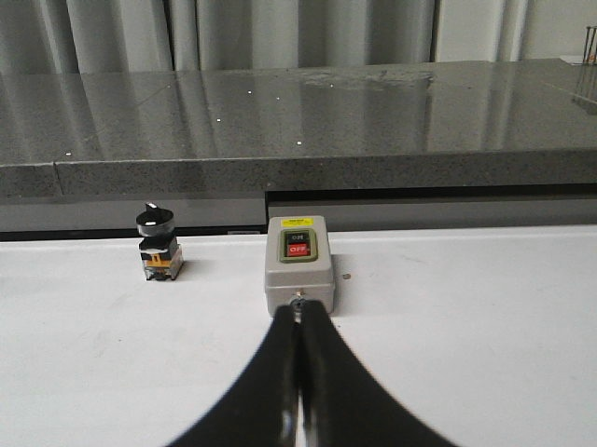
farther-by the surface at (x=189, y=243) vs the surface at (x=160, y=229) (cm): 9.2
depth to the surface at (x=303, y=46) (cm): 107.9
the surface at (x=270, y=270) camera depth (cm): 38.0
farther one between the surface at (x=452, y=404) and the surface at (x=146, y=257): surface at (x=146, y=257)
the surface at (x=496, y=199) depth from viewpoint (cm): 52.0
